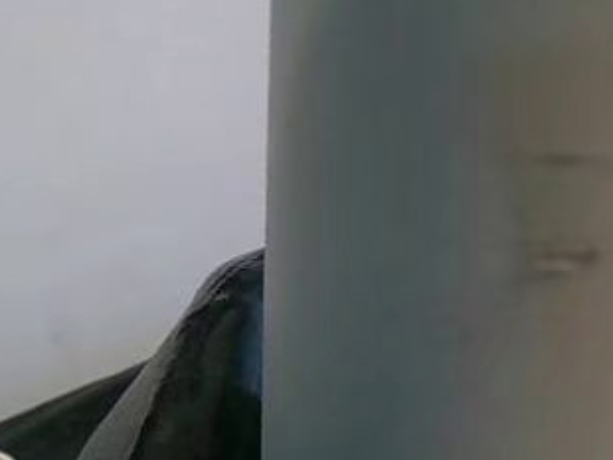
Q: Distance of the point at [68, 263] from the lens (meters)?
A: 0.649
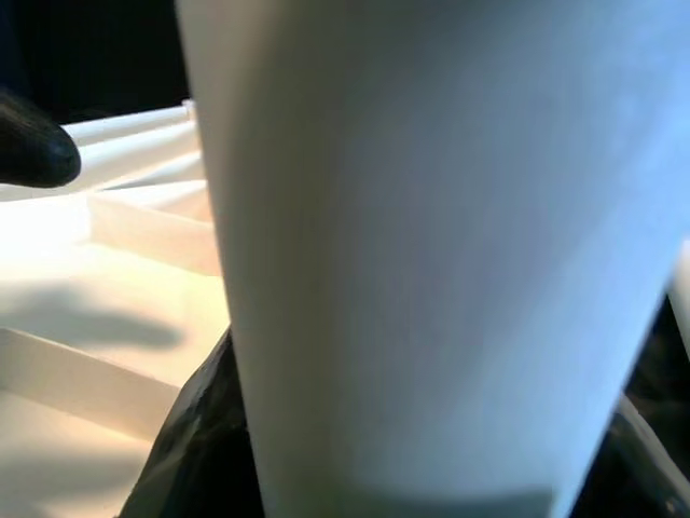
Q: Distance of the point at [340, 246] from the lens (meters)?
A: 0.049
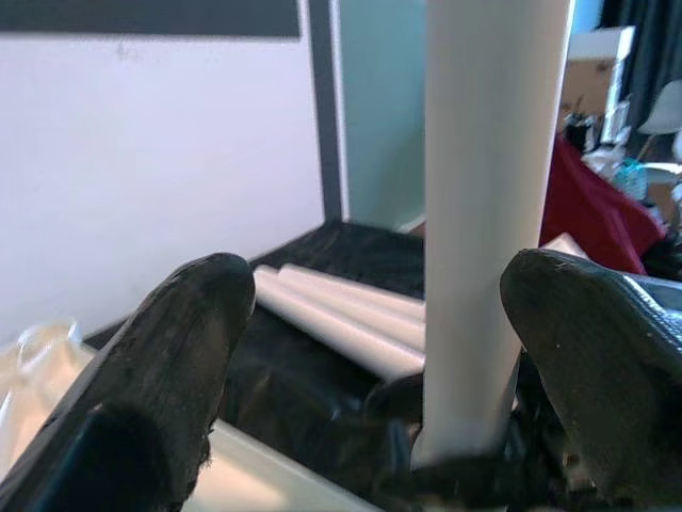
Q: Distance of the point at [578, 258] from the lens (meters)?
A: 0.083
